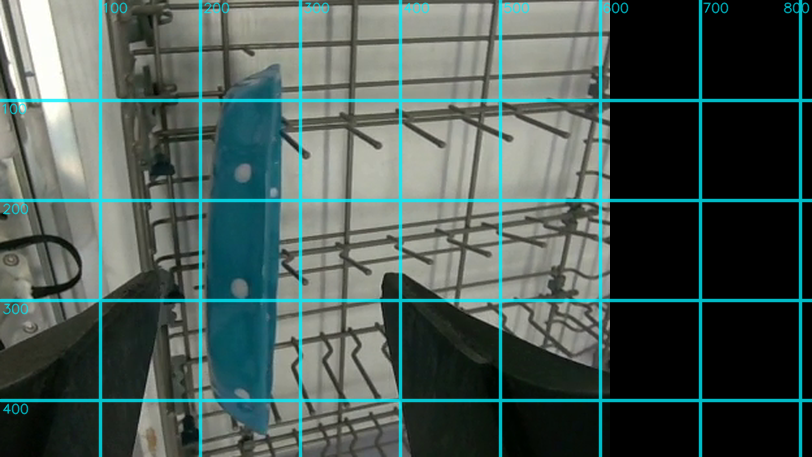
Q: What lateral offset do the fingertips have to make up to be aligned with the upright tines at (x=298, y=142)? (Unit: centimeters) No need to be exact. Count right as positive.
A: 2
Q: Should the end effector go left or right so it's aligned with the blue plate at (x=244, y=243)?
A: left
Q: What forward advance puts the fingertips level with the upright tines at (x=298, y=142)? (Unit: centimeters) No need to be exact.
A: 22
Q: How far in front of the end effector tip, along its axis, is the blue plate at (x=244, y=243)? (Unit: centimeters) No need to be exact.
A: 4
